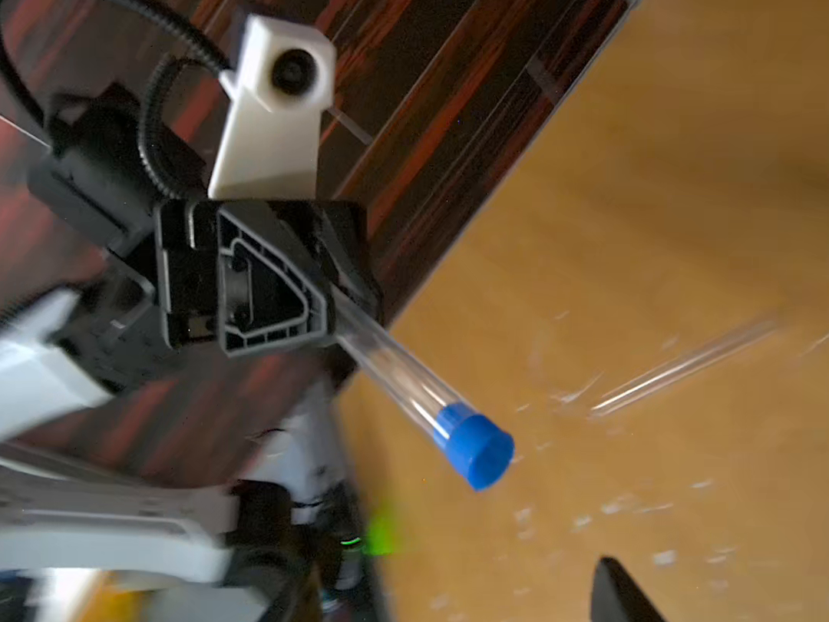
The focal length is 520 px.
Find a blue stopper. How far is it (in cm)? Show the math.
Position in the image: (477, 448)
Edges: (443, 410), (503, 473)
Apparent size = sqrt((503 - 443)**2 + (473 - 410)**2) = 87 px
True size ~ 2.3 cm
Distance from the camera = focal length * true size / apparent size = 520 * 2.3 / 87 = 13.7 cm
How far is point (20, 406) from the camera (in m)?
0.332
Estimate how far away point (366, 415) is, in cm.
69.1
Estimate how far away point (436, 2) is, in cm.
66.7
